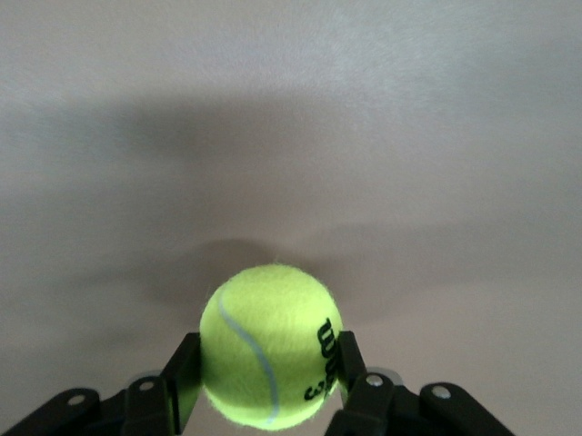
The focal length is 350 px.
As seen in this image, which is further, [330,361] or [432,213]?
[432,213]

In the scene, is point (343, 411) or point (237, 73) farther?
point (237, 73)

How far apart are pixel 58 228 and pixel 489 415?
0.224 meters

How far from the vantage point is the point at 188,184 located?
0.649 ft

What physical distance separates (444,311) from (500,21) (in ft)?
0.555

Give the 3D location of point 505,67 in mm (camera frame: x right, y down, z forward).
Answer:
(111, -79, 182)

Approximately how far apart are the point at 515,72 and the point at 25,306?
316 millimetres

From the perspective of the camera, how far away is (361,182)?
0.656 ft

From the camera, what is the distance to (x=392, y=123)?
190mm

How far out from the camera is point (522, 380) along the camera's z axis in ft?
0.823

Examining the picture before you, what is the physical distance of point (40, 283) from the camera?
215 mm

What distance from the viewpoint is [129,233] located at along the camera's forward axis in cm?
20.6

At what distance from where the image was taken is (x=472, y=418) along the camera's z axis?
0.306 ft

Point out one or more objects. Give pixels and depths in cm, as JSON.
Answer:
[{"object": "tennis ball", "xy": [270, 345], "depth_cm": 12.6}]

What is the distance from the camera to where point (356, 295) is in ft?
0.735

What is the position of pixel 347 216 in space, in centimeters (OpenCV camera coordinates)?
(3.2, -0.2, 20.7)

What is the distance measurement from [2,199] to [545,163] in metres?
0.309

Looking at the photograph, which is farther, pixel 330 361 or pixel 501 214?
pixel 501 214
